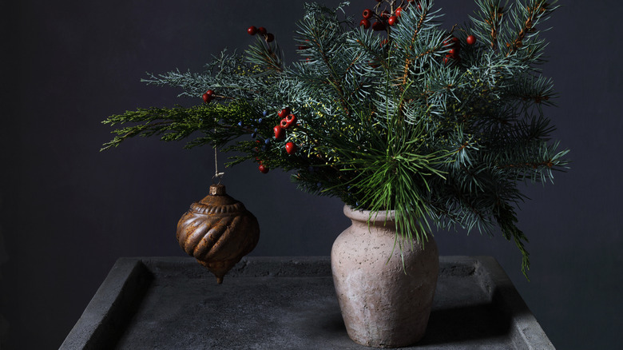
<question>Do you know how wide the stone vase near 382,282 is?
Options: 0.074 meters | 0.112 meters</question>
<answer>0.112 meters</answer>
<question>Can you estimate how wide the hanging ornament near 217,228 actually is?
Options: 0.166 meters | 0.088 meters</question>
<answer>0.088 meters</answer>
